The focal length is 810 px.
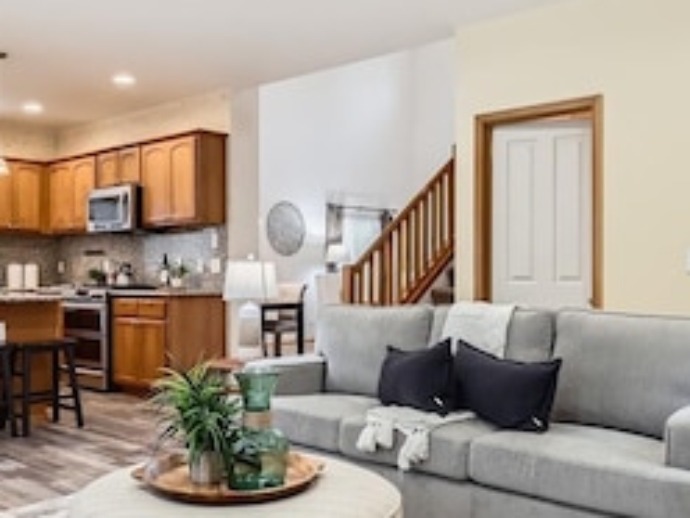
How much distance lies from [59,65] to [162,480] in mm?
4742

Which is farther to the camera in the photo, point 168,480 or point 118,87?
point 118,87

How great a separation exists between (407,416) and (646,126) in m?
2.27

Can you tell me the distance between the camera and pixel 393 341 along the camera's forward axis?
3.92 meters

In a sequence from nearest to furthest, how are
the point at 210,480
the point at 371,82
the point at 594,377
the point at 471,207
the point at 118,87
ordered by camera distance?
the point at 210,480
the point at 594,377
the point at 471,207
the point at 118,87
the point at 371,82

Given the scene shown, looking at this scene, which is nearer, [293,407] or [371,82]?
[293,407]

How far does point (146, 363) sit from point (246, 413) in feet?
15.3

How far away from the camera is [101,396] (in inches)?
268

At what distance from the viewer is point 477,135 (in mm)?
5196

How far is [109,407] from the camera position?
20.4 feet

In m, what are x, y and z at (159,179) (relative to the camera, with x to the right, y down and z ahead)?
(-1.71, -0.72, 7.35)

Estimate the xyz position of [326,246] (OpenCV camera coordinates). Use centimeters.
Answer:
(-21, -13, 885)

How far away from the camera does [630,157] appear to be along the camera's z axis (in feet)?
14.9

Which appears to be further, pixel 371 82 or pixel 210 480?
pixel 371 82

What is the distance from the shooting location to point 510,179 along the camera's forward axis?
5.28 metres

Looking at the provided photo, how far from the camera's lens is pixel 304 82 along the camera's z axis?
338 inches

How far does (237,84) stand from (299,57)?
1043 millimetres

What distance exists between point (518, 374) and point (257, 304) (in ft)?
9.70

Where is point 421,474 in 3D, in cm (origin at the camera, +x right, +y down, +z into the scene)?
(29, 84, 314)

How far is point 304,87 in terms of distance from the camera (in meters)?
8.55

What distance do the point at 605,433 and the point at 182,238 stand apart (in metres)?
5.34

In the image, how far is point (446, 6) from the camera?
16.1 feet

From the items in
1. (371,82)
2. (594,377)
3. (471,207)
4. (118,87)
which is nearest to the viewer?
(594,377)
